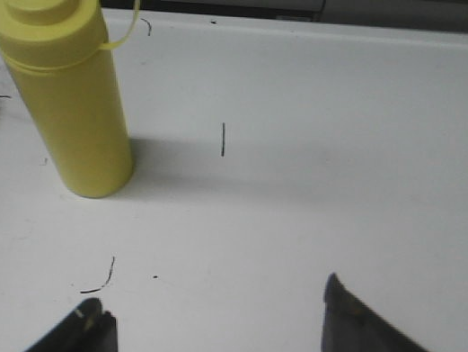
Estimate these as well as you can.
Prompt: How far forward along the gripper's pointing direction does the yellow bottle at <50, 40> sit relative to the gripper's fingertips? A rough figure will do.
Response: 15 cm

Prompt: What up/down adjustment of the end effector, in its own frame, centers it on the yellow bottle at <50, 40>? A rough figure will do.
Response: 7 cm up

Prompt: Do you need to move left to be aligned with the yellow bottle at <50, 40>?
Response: yes

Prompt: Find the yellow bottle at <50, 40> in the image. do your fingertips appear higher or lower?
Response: lower

